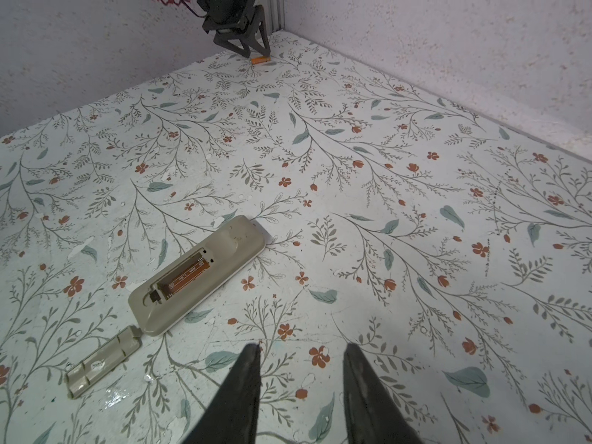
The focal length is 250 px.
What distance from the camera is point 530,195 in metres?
0.30

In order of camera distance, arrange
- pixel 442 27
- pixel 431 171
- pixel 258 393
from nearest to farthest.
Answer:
pixel 258 393
pixel 431 171
pixel 442 27

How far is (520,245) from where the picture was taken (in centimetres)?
26.5

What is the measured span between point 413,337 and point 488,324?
0.234 ft

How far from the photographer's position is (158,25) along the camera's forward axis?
1.736 feet

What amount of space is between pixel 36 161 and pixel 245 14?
1.281 ft

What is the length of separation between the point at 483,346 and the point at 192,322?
0.852ft

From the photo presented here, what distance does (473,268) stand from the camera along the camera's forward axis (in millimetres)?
253

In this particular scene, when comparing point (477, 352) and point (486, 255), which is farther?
point (486, 255)

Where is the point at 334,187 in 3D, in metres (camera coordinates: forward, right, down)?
(0.323, 0.050, -0.043)

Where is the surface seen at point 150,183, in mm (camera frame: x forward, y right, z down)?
(339, -197, -49)

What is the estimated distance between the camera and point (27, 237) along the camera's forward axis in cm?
29.8

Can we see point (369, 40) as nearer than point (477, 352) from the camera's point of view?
No

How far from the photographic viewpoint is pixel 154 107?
44.4 centimetres

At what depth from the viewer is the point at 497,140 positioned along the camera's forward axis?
1.180ft

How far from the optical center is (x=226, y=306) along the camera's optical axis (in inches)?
9.57

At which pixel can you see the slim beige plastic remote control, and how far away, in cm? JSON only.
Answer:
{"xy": [199, 275], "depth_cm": 23.9}

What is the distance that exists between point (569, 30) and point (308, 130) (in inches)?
14.39
